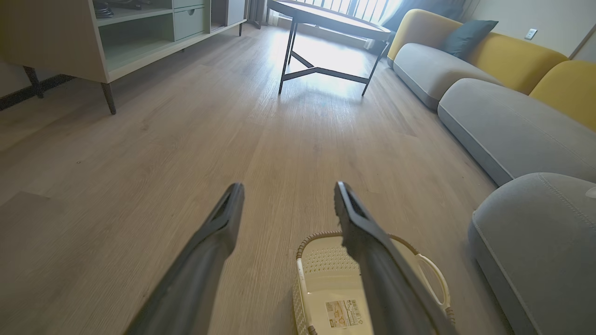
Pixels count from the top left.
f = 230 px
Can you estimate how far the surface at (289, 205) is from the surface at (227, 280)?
Straight line: 29.5 cm.
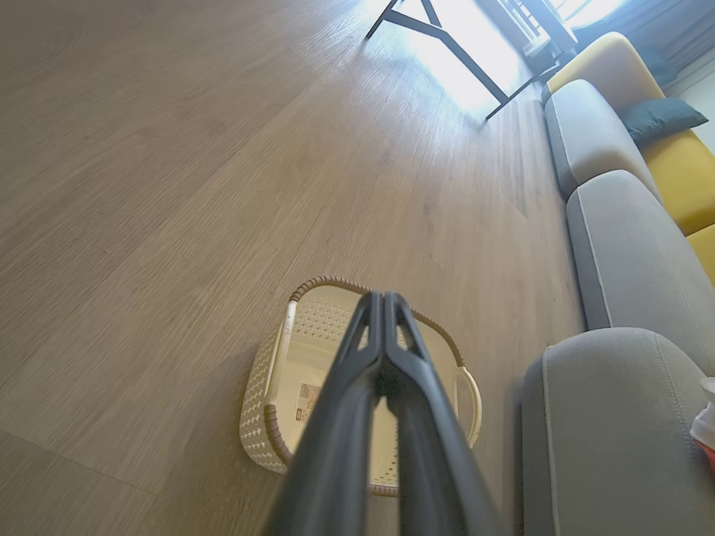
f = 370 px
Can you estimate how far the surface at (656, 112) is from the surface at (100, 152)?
Straight line: 300.4 cm.
